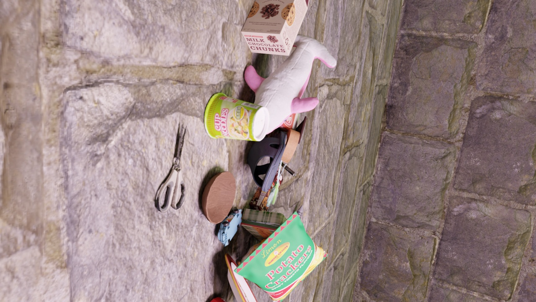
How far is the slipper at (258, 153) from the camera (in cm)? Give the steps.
Opposite edges: (279, 129), (258, 186)
Actual size across the line of sight: about 15.5 cm
Size in the image = sqrt((279 - 258)^2 + (186 - 129)^2) = 61 px
Focal length: about 380 px
Distance from the camera = focal length * actual size / size in the image = 380 * 15.5 / 61 = 96.6 cm
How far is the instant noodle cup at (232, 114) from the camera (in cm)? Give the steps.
Opposite edges: (203, 116), (269, 116)
Actual size across the line of sight: about 13.4 cm
Size in the image = 269 - 203 = 66 px
Distance from the camera = focal length * actual size / size in the image = 380 * 13.4 / 66 = 77.2 cm
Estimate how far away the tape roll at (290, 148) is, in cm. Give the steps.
Opposite edges: (294, 130), (287, 163)
Actual size across the line of sight: about 9.7 cm
Size in the image = sqrt((294 - 287)^2 + (163 - 130)^2) = 34 px
Distance from the camera = focal length * actual size / size in the image = 380 * 9.7 / 34 = 108.4 cm
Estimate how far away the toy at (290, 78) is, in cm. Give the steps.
Opposite edges: (254, 103), (332, 55)
Actual size across the line of sight: about 21.3 cm
Size in the image = sqrt((332 - 254)^2 + (103 - 55)^2) = 92 px
Distance from the camera = focal length * actual size / size in the image = 380 * 21.3 / 92 = 88.0 cm
